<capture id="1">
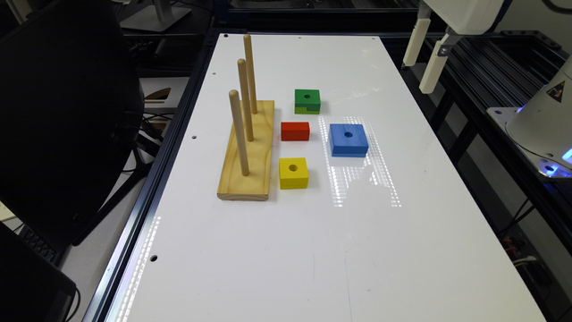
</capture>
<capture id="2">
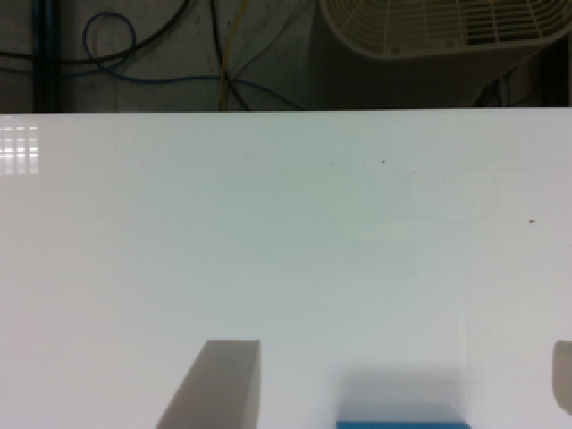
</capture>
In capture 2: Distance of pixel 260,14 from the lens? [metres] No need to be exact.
1.25 metres
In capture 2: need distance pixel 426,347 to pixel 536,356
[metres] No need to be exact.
0.06 metres
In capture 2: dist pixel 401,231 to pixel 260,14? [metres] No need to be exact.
1.06 metres
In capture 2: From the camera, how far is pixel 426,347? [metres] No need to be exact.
0.30 metres
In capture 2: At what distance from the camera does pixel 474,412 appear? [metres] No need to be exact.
0.30 metres
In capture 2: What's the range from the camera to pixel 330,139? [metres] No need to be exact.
0.30 metres
